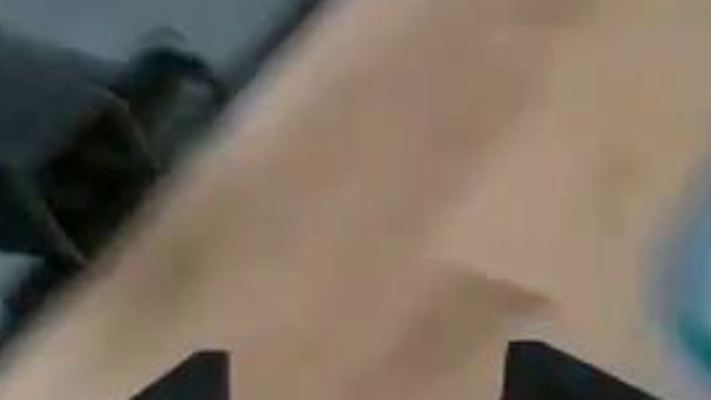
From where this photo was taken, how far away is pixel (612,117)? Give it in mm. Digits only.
290
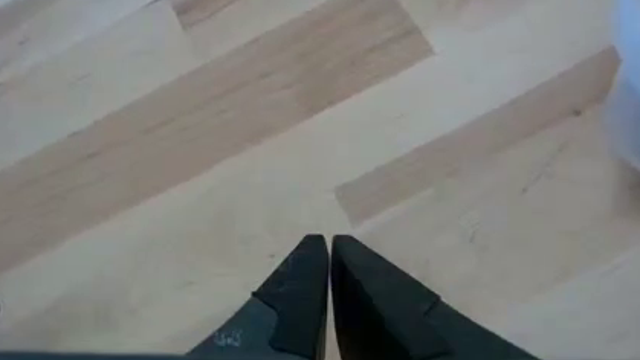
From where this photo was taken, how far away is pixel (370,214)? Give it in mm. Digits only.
173
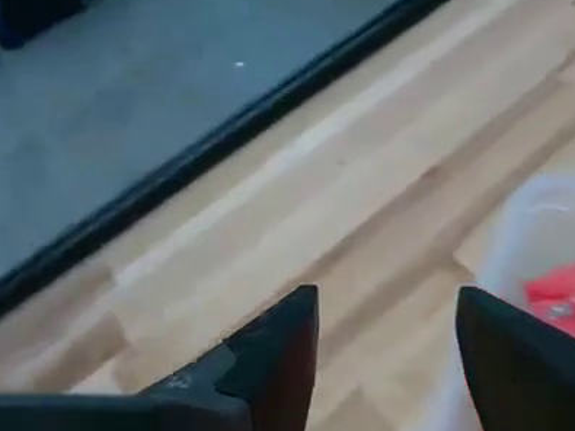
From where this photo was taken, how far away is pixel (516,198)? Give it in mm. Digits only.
314
